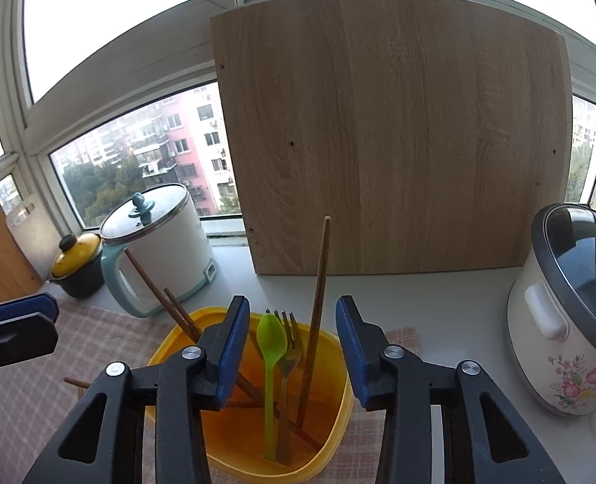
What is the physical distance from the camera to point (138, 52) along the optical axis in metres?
0.29

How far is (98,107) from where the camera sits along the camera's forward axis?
13.77 inches

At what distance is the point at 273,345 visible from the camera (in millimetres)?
186

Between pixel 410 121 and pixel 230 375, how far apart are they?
0.32 m

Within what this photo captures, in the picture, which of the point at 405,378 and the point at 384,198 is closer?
the point at 405,378

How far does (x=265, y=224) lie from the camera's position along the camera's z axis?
1.274ft

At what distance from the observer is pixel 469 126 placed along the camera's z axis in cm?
26.5

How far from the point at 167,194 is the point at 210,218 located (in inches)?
6.84

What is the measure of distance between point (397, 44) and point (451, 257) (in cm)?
31.5

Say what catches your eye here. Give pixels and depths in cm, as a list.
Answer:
- wood board (405,142): 29.6 cm
- yellow tub (332,441): 11.3 cm

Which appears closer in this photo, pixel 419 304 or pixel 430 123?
pixel 430 123

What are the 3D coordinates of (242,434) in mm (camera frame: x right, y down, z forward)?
(-59, 209, 226)

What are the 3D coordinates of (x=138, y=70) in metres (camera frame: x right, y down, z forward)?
(-0.263, -0.283, 0.308)

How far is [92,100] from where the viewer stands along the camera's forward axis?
340 millimetres

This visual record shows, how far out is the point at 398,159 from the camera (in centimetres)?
30.9

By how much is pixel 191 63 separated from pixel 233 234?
1.111 ft

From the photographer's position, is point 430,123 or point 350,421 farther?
point 430,123

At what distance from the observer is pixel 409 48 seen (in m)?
0.23
